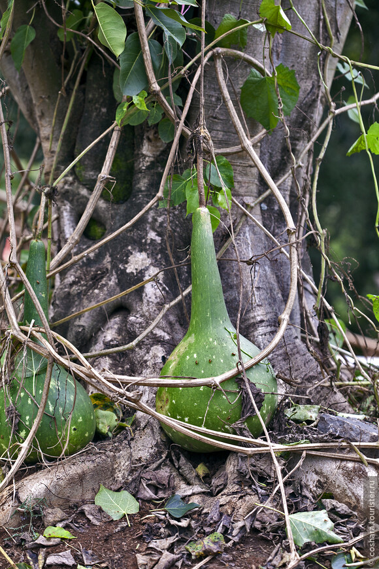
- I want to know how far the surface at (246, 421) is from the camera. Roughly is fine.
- The range from the camera to the surface at (246, 421) is 1.2 m.
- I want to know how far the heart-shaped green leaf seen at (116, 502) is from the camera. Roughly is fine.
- The range from the camera to the heart-shaped green leaf seen at (116, 502) is 1.2 m.
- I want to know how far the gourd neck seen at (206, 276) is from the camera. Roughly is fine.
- The range from the camera to the gourd neck seen at (206, 276) is 1.3 m.
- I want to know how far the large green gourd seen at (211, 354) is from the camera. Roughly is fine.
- The range from the camera to the large green gourd seen at (211, 354) is 1.2 m.
